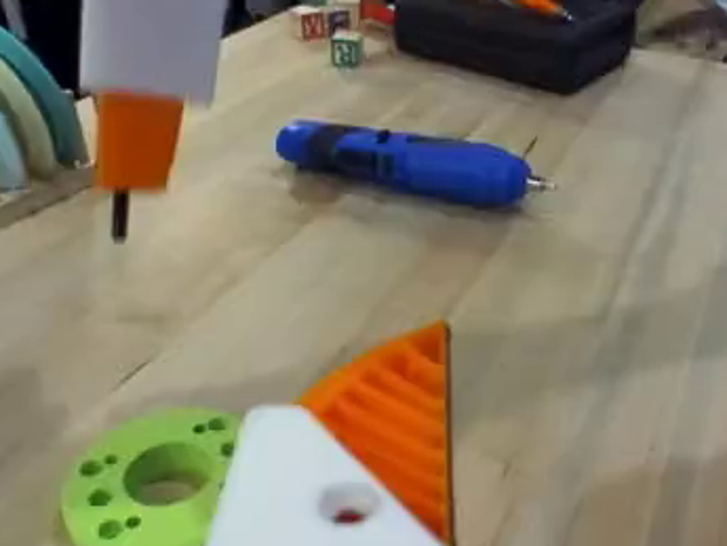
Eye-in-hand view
Verify: the black case at (517, 30) has smaller depth from the camera than the plate rack at (3, 205). Format: JSON
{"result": false}
distance from camera to pixel (620, 146) (inches)? Format: JSON
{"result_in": 27.0}
Do you think pixel (279, 195) or pixel (144, 355) is closer to the camera? Format: JSON
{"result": "pixel (144, 355)"}
Camera distance of pixel (207, 431) (inches)? Format: JSON
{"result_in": 14.6}
What distance separates the plate rack at (3, 205) from the black case at (517, 30) (inches)? Format: JSON
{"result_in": 20.1}
